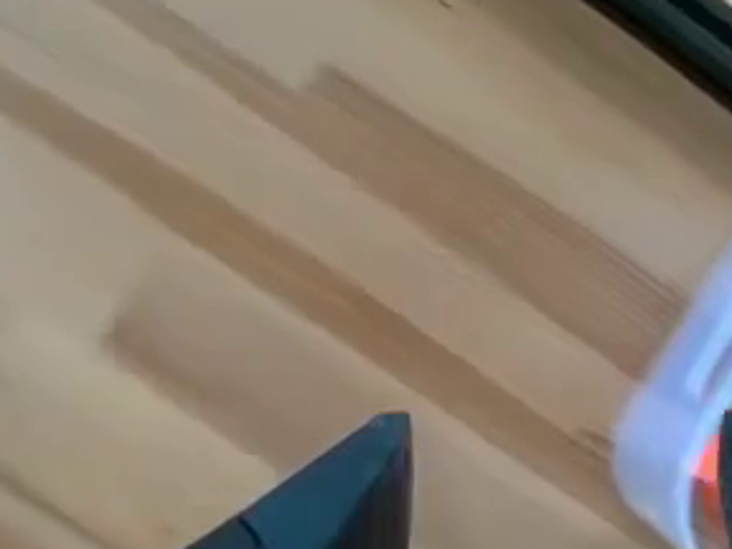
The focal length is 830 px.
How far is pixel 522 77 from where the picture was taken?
0.909ft

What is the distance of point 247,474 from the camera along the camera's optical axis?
26.1 cm

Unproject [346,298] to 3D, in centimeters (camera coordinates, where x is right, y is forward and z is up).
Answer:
(-0.5, 26.8, -0.8)

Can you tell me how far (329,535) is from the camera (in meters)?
0.072

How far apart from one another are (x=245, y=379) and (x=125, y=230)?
0.059 metres

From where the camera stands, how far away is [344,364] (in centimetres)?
26.6

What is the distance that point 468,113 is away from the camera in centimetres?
27.5

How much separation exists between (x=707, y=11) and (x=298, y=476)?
0.778ft

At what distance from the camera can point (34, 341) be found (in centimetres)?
26.4

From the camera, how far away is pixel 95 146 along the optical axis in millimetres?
271

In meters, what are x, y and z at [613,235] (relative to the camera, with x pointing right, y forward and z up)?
(0.085, 0.272, 0.013)

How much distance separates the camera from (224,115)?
273mm

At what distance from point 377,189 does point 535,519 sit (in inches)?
4.69

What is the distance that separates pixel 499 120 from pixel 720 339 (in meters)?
0.103

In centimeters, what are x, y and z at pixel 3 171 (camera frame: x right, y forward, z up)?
(-10.7, 26.9, 3.1)

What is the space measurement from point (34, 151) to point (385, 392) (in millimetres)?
130

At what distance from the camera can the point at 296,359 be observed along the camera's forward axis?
0.265 m

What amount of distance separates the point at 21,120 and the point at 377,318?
0.405 feet
